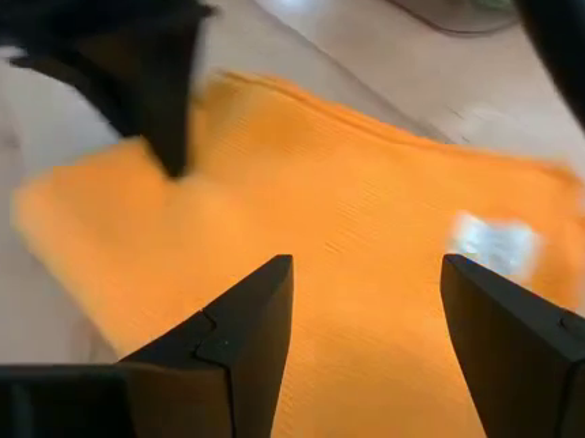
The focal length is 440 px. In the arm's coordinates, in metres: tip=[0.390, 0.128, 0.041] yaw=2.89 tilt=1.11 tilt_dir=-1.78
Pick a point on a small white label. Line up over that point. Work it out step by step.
Small white label: pixel (497, 242)
Spot straight below the gripper: (380, 361)
Offset right in the image: about 0.050 m
Offset up in the image: about 0.046 m
Image right, in the arm's axes = (cos(yaw), sin(yaw)) = (cos(2.89), sin(2.89)) = (-0.969, 0.249)
Image up, in the arm's axes = (-sin(yaw), cos(yaw)) = (-0.249, -0.969)
Move = offset right * image right + offset up * image up = 0.050 * (-0.969, 0.249) + 0.046 * (-0.249, -0.969) = (-0.060, -0.032) m
Goal = tip + move = (0.390, 0.128) + (-0.060, -0.032) = (0.330, 0.096) m
Distance to move = sqrt((-0.060)^2 + (-0.032)^2) = 0.068 m
Lined up to begin with (within 0.02 m)? 0.068 >= 0.02, so no
